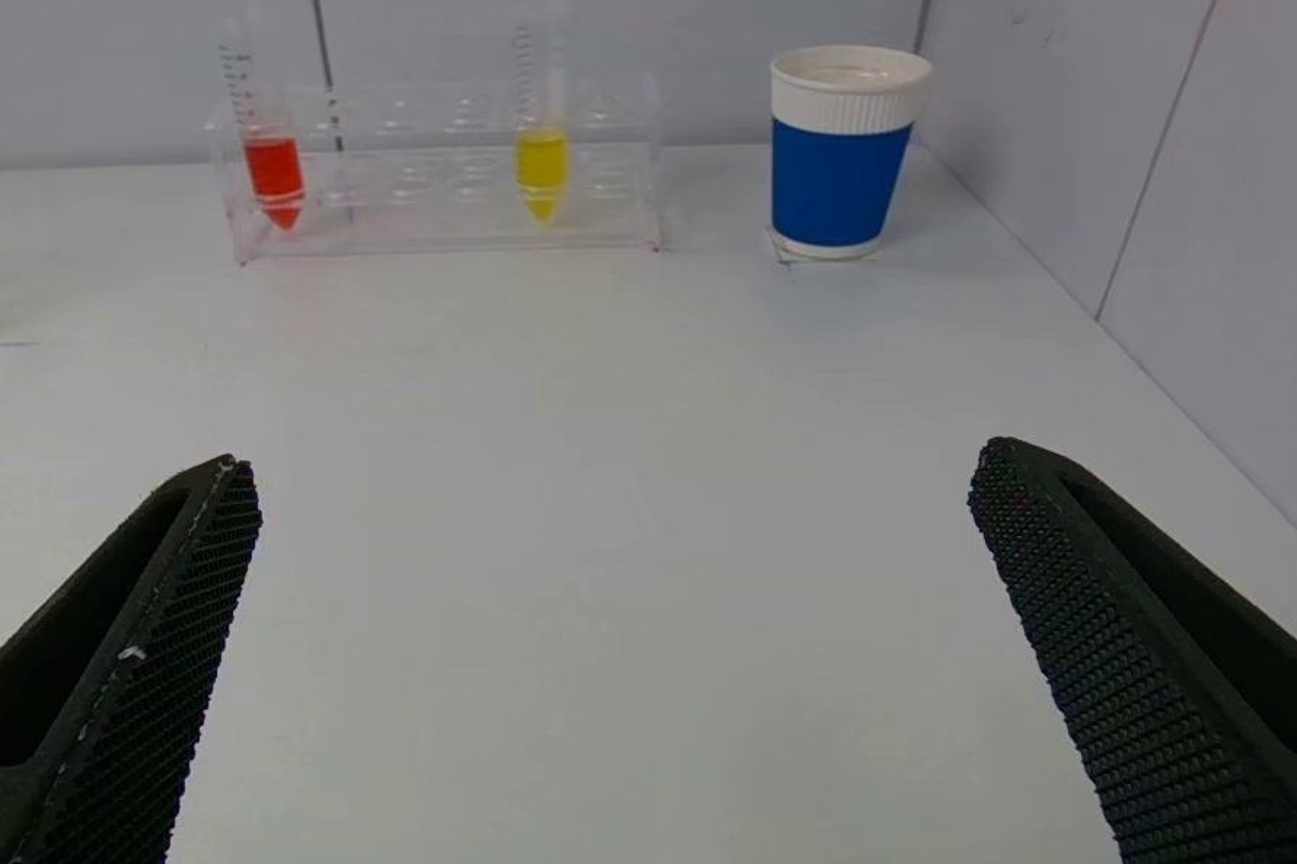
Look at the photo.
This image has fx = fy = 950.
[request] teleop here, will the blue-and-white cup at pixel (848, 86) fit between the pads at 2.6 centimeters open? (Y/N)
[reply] N.
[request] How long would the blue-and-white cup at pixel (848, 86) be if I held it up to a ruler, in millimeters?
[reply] 108 millimeters.
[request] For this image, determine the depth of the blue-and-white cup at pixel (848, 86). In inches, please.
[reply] 17.5 inches.
